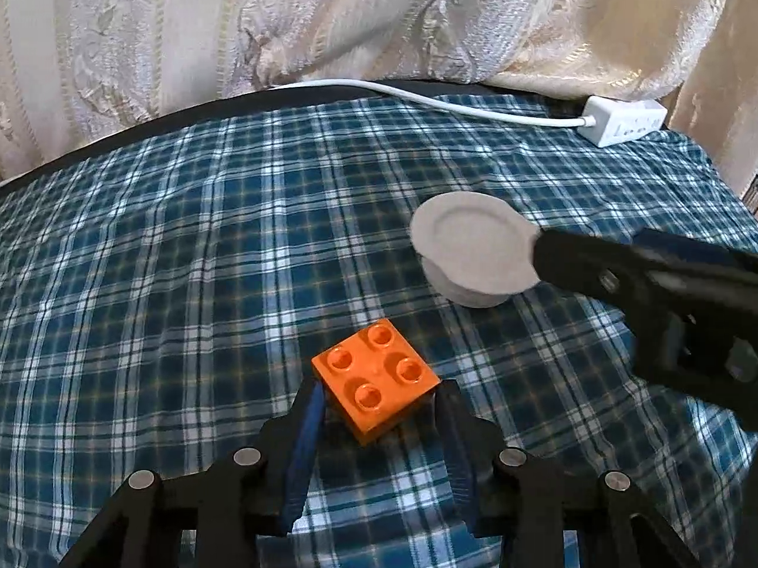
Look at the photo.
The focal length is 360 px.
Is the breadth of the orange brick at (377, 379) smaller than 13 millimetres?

nope

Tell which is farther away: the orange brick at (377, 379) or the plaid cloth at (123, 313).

the plaid cloth

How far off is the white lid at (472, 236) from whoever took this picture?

162 millimetres

